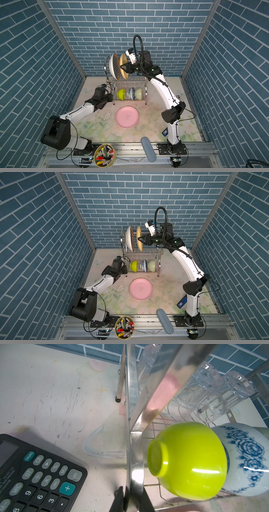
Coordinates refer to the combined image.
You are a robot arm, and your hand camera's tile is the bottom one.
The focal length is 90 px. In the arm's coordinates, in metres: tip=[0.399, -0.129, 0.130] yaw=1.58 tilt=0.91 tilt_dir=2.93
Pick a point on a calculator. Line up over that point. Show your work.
Calculator: at (36, 474)
Where the gripper would land: (130, 490)
Gap right in the picture: about -0.131 m
Gap up in the picture: about 0.017 m
Picture right, in the arm's axes = (cos(yaw), sin(yaw)) = (cos(1.58), sin(1.58)) = (-0.009, 1.000)
Picture up, in the arm's axes = (-sin(yaw), cos(yaw)) = (-1.000, -0.009)
Move = gap right * picture right + gap up * picture up = -0.131 * (-0.009, 1.000) + 0.017 * (-1.000, -0.009) = (-0.016, -0.131) m
Goal = tip + move = (0.399, -0.129) + (-0.016, -0.131) = (0.383, -0.260) m
Distance to move = sqrt((-0.016)^2 + (-0.131)^2) = 0.132 m
Already lined up (within 0.02 m)? 0.132 >= 0.02, so no
